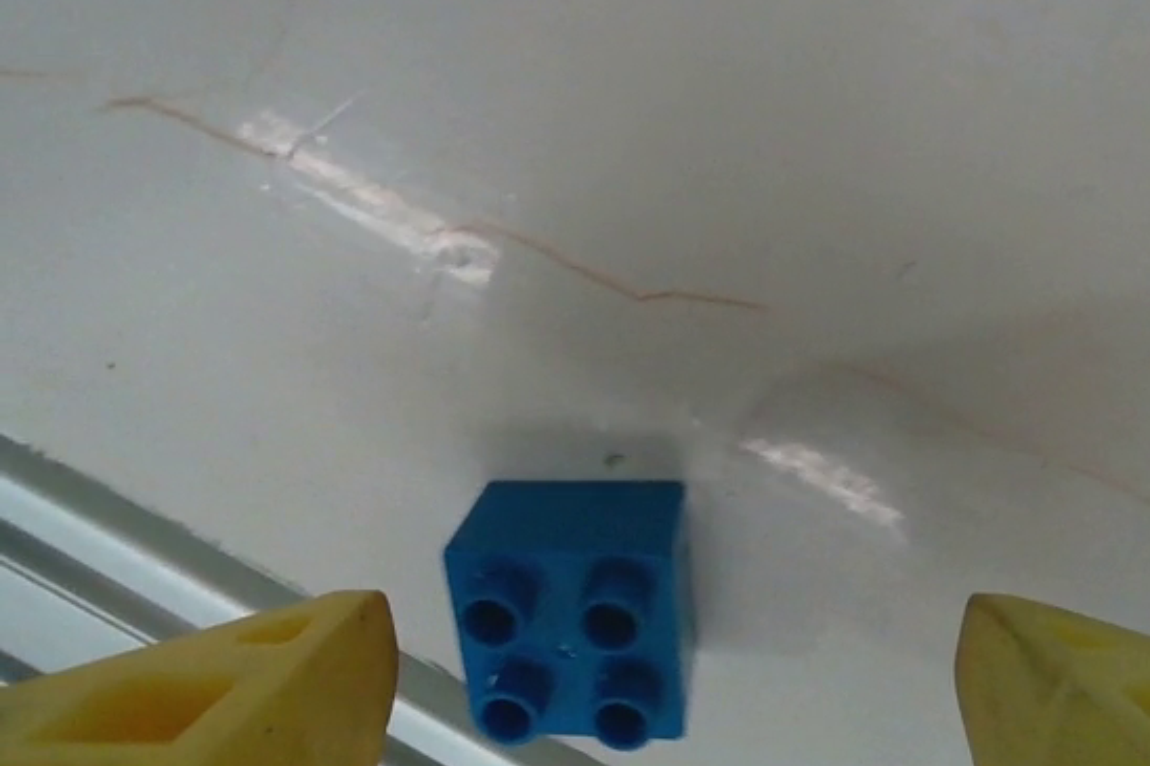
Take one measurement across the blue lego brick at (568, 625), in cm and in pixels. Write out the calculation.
Real size ≈ 3.5 cm
Edges: (568, 481), (568, 733)
Size in pixels = 733 − 481 = 252 px
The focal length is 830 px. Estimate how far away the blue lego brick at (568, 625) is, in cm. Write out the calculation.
Distance from the camera = focal length × real size ÷ size in pixels = 830 × 3.5 ÷ 252 = 11.5 cm
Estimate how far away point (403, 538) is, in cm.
13.4
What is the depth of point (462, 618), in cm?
11.0
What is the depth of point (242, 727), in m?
0.064
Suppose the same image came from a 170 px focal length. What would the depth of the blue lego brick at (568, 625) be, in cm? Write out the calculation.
Distance from the camera = focal length × real size ÷ size in pixels = 170 × 3.5 ÷ 252 = 2.4 cm
